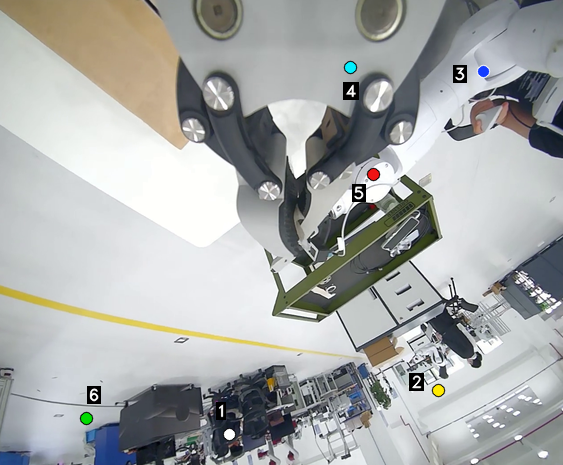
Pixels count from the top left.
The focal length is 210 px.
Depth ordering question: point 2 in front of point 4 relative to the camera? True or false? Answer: false
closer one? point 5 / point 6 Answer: Between point 5 and point 6, the one closer to the camera is point 5.
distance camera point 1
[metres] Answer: Along the camera's viewing axis, point 1 is 3.44m out.
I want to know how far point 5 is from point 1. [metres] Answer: A straight line from point 5 to point 1 would be 4.93m long.
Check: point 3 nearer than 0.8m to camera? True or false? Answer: true
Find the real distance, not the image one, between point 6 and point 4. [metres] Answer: The actual distance between point 6 and point 4 is close to 5.25m.
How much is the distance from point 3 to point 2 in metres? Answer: The segment joining point 3 and point 2 has a length of 7.61m.
